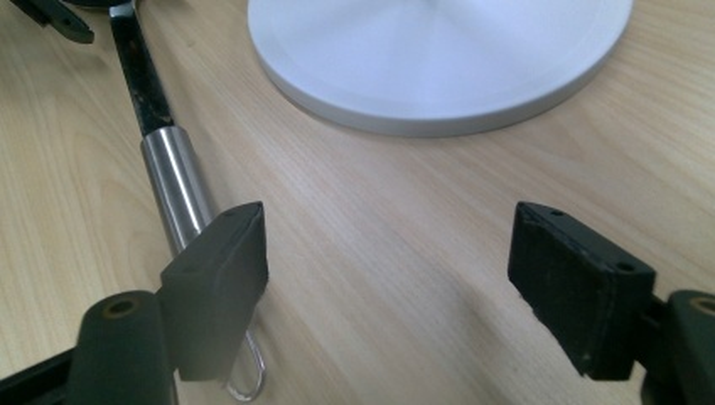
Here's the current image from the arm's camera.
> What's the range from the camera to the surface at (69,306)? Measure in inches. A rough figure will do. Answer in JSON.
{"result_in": 6}
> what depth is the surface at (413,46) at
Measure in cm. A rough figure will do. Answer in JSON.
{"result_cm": 18}
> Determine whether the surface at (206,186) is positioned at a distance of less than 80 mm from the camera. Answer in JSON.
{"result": false}
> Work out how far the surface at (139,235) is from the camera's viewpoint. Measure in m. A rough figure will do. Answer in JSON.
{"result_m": 0.16}
